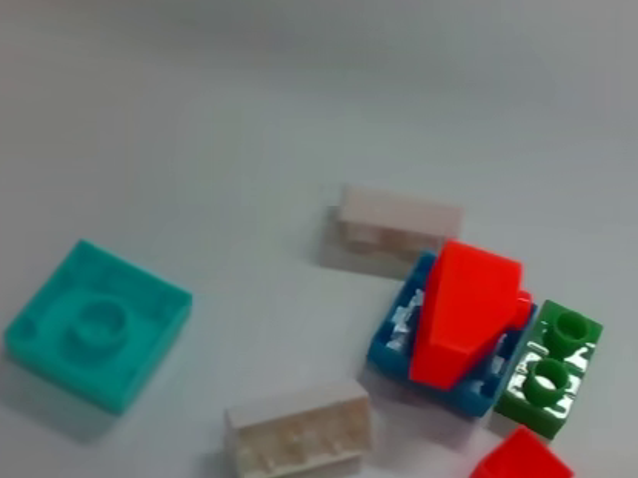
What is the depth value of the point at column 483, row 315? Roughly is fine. Maybe 212 millimeters.
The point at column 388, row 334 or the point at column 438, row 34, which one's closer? Closer: the point at column 388, row 334
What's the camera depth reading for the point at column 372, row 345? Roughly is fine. That's 223 millimeters.
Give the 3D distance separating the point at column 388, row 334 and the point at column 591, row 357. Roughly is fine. Around 55 millimeters.
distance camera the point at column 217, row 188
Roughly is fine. 255 millimeters.
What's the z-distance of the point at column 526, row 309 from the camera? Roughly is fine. Estimated at 221 millimeters.
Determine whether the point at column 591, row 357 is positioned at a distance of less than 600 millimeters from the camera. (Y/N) Y
